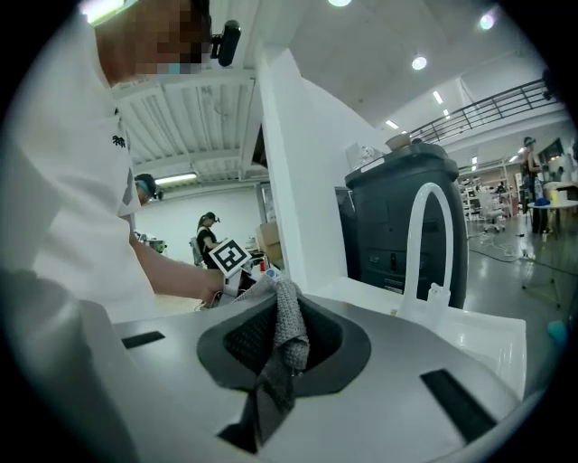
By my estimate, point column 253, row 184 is 3.5 meters from the camera.
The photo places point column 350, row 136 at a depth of 2.0 meters.
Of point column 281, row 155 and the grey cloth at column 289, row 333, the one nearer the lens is the grey cloth at column 289, row 333.
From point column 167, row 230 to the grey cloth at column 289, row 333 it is 4.0 meters.
